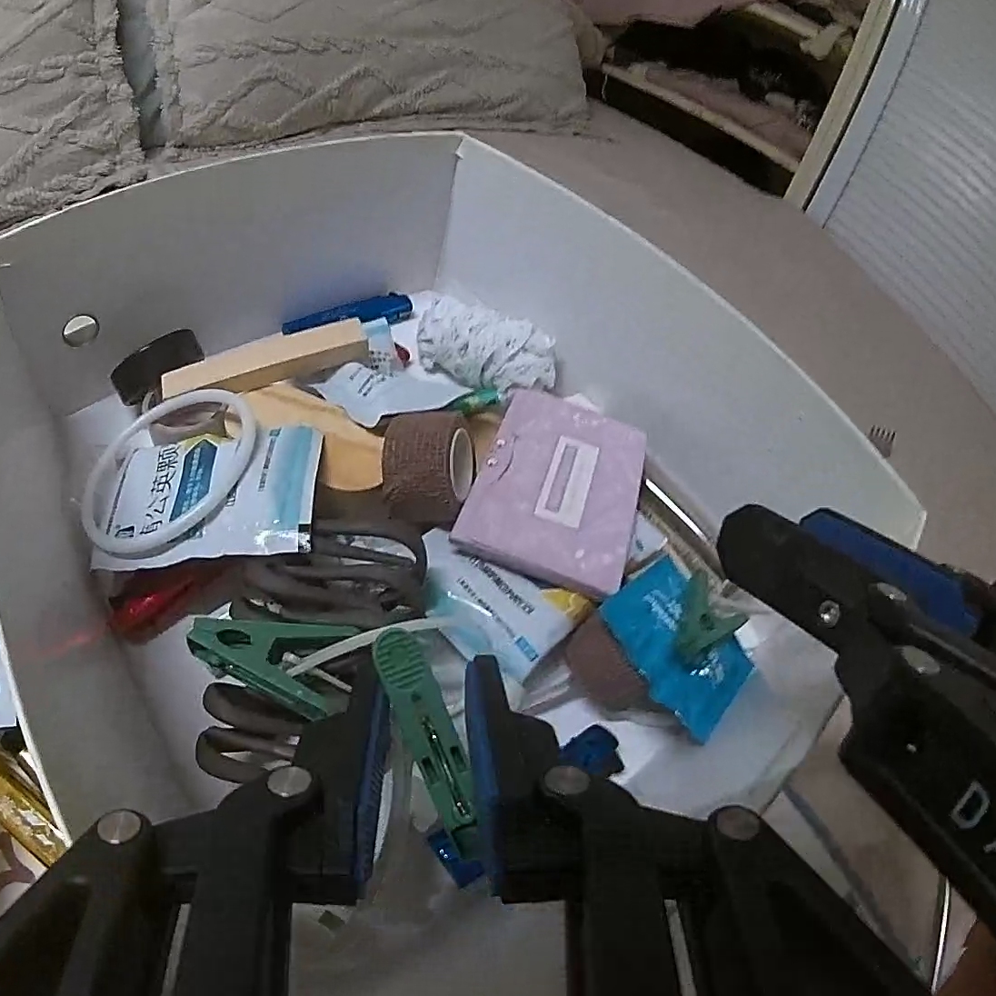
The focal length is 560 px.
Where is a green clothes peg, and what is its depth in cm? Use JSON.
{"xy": [420, 710], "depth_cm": 11.1}
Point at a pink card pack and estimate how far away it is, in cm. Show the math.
Location: (556, 492)
Endpoints: (481, 462), (634, 521)
Span in the image = sqrt((634 - 481)^2 + (521 - 462)^2) = 164 px
Actual span ≈ 6.6 cm
Distance from the camera = focal length * actual span / span in the image = 560 * 6.6 / 164 = 22.5 cm
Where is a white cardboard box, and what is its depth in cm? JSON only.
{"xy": [211, 210], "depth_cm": 22.2}
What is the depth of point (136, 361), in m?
0.228
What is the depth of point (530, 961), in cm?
15.2
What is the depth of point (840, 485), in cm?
17.5
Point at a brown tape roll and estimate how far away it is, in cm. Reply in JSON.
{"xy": [429, 464], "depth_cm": 20.0}
